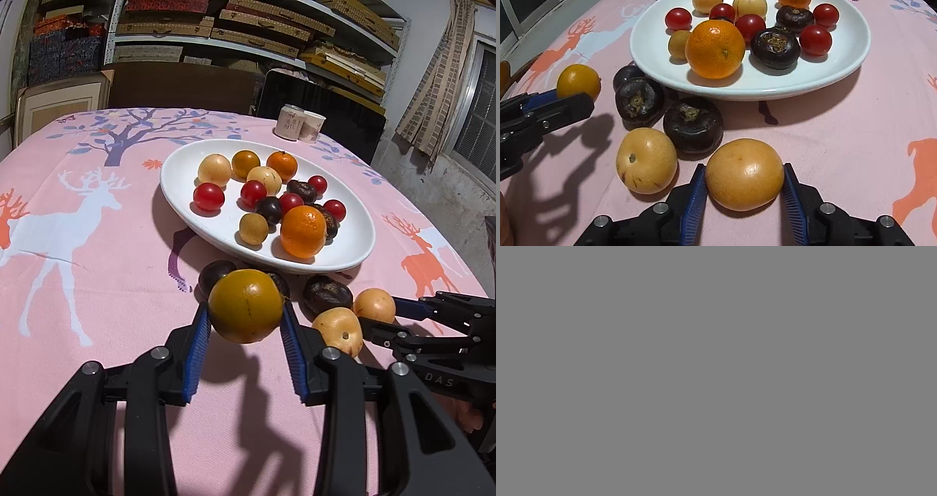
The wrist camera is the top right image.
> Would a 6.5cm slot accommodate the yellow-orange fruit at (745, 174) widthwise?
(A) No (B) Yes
B
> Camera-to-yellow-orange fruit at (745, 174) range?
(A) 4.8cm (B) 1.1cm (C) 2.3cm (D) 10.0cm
D
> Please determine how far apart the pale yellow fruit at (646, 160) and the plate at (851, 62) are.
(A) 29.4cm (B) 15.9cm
B
